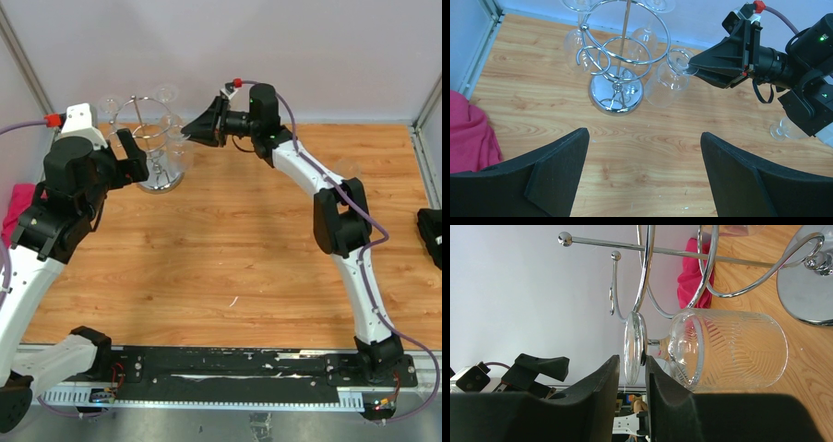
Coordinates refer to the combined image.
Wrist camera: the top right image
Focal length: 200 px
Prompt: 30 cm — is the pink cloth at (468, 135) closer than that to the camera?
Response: Nope

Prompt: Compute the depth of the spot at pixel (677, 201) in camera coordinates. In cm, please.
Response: 46.1 cm

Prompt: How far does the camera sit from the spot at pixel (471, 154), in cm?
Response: 37.1 cm

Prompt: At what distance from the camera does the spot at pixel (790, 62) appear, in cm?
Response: 30.8 cm

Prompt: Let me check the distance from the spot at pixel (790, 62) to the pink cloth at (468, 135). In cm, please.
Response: 59.3 cm

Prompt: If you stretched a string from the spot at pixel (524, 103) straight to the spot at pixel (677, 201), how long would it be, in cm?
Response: 43.3 cm

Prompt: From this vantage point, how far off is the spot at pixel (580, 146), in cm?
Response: 13.2 cm

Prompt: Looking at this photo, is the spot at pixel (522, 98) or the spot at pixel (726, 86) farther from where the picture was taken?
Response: The spot at pixel (522, 98)

